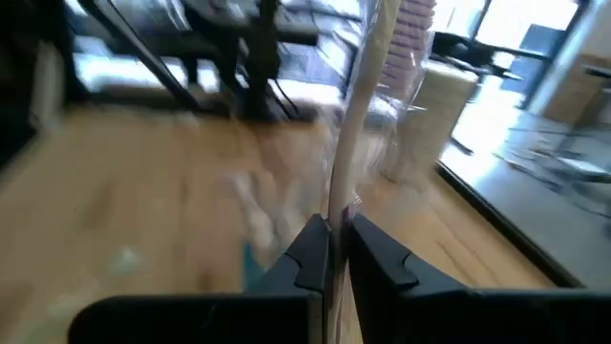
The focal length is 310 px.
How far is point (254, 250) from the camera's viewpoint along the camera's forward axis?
381 mm

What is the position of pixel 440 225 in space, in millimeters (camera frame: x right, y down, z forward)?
(213, 90, 508)

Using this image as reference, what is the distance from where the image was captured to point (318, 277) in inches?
2.47

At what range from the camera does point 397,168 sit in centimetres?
58.6

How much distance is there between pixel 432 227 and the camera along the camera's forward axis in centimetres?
49.8

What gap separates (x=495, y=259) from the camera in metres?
0.462

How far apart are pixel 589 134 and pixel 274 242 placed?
173.42 inches

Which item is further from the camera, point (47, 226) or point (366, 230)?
point (47, 226)

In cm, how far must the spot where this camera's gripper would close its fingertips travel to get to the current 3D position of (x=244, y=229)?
32.1

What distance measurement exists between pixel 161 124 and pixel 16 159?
22.0cm

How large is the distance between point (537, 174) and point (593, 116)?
1.001 m

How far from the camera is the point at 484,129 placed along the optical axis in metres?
3.878

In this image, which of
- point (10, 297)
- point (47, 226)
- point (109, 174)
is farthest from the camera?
point (109, 174)

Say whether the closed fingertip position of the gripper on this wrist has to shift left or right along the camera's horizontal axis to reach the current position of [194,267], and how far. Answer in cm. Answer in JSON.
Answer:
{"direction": "left", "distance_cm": 14.2}

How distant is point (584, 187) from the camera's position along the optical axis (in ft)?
9.799

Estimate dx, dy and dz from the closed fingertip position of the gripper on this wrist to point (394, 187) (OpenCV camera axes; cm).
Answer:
(14.7, 1.2, 47.4)

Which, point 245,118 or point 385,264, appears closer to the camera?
point 385,264

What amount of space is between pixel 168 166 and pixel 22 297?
247mm

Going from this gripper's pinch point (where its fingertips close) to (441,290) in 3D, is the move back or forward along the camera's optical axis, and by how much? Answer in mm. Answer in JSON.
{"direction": "back", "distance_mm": 53}

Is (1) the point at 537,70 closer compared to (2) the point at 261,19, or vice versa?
(2) the point at 261,19

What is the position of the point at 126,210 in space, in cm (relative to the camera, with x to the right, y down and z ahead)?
(-23.7, 5.0, 39.1)

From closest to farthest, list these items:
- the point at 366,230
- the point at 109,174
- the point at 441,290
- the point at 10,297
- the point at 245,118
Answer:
the point at 441,290, the point at 366,230, the point at 10,297, the point at 109,174, the point at 245,118

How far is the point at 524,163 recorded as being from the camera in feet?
10.411

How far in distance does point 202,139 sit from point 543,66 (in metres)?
5.678

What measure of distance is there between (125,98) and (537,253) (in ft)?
2.614

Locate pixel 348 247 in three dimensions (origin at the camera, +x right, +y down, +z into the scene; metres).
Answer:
(0.011, 0.022, 0.090)

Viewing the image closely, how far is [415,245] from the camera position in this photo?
454 millimetres
